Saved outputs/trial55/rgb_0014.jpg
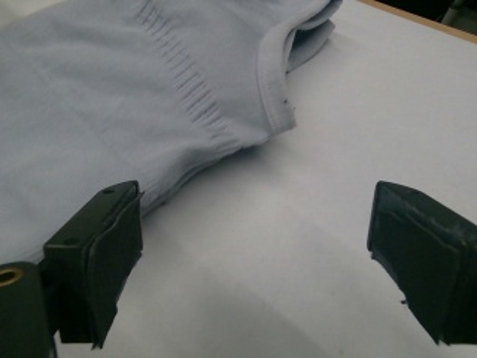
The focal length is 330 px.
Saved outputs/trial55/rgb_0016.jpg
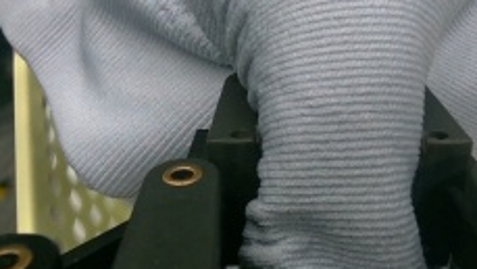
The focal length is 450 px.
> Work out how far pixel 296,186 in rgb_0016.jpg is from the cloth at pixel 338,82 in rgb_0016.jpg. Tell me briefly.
~0.019 m
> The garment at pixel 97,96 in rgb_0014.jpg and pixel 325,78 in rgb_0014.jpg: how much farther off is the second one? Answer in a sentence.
It's 0.099 m farther away.
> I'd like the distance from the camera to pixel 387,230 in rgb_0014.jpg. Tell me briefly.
About 0.090 m.
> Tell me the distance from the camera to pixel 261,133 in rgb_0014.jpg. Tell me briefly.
Somewhere near 0.164 m.
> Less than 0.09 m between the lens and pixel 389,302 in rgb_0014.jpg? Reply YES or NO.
NO
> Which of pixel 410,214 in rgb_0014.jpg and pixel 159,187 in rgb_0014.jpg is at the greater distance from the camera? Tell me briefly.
Pixel 159,187 in rgb_0014.jpg.
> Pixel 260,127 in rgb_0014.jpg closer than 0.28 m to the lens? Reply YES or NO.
YES
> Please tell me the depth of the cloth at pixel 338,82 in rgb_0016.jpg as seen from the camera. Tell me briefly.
Looks like 0.075 m.
